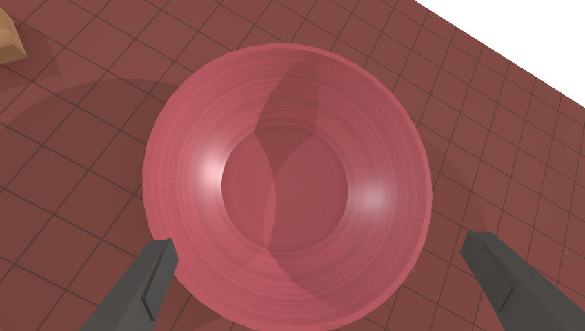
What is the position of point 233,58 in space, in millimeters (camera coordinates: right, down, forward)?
(-28, -51, 143)

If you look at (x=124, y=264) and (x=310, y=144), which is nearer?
(x=124, y=264)

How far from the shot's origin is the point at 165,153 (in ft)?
0.430

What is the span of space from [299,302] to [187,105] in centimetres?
10.1

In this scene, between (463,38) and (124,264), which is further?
(463,38)

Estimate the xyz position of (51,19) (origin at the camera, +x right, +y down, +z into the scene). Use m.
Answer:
(-0.131, -0.079, 0.165)

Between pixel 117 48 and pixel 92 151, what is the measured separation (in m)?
0.060

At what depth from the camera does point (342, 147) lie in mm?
176

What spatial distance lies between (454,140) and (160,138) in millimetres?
182

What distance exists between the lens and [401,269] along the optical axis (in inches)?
5.33

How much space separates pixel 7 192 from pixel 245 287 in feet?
0.391

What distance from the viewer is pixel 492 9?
115.5cm

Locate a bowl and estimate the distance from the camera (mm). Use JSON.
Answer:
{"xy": [288, 187], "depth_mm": 166}

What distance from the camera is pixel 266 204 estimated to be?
0.529 ft

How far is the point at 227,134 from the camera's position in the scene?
16.1 centimetres

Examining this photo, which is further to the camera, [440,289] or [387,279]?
[440,289]

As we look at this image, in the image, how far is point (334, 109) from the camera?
0.563 feet

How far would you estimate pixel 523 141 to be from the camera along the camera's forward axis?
21.7 centimetres
